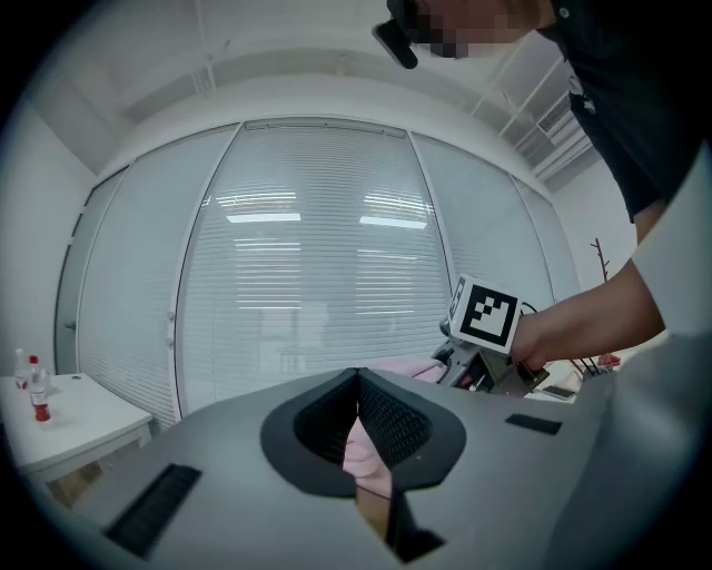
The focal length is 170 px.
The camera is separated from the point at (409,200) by 72.4 centimetres.
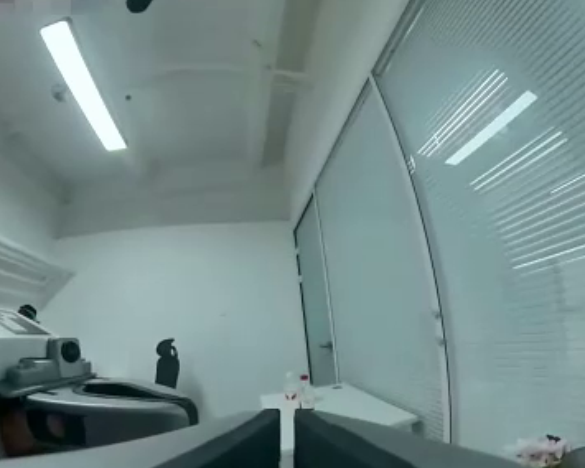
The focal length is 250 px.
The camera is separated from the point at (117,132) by 178.2 centimetres.
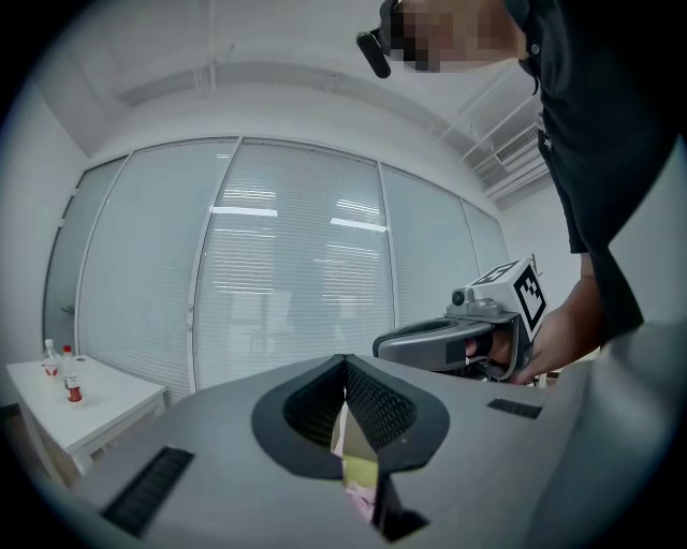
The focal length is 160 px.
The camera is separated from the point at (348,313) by 85.7 centimetres.
